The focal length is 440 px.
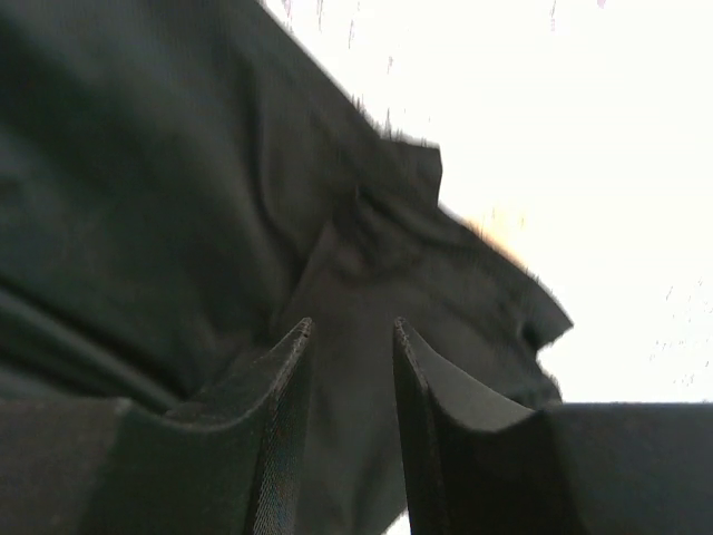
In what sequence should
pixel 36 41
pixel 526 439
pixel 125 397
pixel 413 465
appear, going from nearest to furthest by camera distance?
1. pixel 526 439
2. pixel 413 465
3. pixel 36 41
4. pixel 125 397

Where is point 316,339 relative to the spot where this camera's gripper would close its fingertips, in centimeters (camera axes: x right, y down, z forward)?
(-1.8, 1.3, 6.2)

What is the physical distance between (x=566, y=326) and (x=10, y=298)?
0.274 m

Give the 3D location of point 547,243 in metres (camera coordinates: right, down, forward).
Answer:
(0.087, -0.013, 0.200)

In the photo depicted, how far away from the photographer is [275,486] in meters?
0.081

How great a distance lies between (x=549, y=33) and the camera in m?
0.170

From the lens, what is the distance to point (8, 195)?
0.202m

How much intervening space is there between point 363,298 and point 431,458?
0.443ft

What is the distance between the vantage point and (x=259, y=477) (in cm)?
6.8

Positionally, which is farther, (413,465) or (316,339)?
(316,339)

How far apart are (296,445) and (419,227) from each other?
0.368ft

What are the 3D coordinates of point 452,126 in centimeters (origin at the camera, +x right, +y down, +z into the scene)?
(4.0, -6.1, 18.4)

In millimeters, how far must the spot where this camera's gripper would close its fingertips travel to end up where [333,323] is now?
60

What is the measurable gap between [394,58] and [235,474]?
0.548 ft

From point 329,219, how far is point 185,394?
0.401 ft

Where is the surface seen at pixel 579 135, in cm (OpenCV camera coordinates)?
(9.4, -5.8, 18.3)

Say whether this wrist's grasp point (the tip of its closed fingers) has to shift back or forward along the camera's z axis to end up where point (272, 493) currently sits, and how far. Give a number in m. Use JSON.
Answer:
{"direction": "back", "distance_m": 0.072}

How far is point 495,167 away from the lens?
7.44 inches

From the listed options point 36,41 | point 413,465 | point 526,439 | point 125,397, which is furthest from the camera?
point 125,397

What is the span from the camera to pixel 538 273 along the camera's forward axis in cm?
20.5

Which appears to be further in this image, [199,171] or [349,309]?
[349,309]

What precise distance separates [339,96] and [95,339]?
168 millimetres

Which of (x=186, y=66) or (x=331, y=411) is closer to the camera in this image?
(x=186, y=66)

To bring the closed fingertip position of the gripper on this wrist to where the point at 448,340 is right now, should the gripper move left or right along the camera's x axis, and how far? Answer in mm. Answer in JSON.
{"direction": "right", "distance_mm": 45}

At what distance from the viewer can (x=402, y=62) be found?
0.176 metres

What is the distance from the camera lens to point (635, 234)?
0.196m

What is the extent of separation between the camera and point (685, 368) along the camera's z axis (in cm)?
21.9
